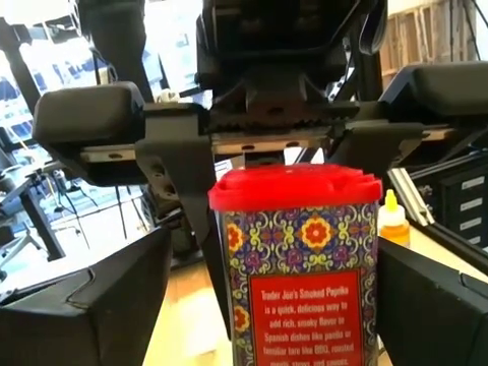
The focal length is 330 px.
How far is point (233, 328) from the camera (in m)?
0.092
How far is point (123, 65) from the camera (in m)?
0.426
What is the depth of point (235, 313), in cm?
9.0
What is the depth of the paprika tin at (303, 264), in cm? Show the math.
Real size ≈ 4.0 cm
Endpoints: (226, 264), (376, 264)
Apparent size = 376 − 226 = 150 px
Distance = focal length × real size / apparent size = 330 × 4.0 / 150 = 8.8 cm
